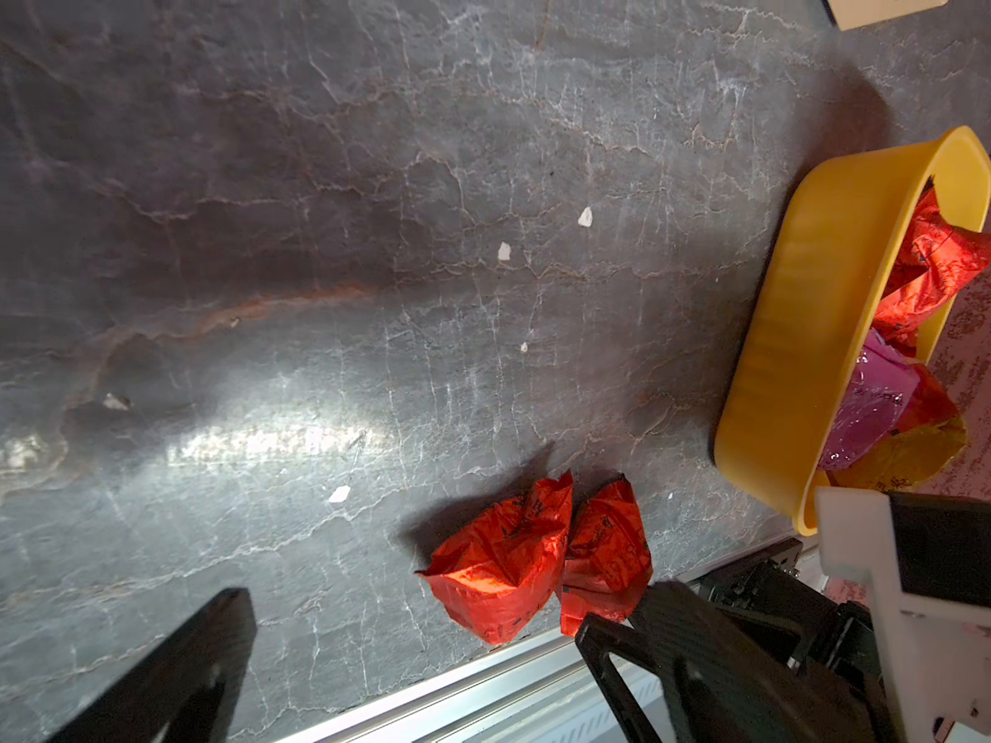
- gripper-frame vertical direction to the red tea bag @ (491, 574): down
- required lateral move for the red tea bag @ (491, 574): right
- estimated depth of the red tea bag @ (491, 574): 178 mm
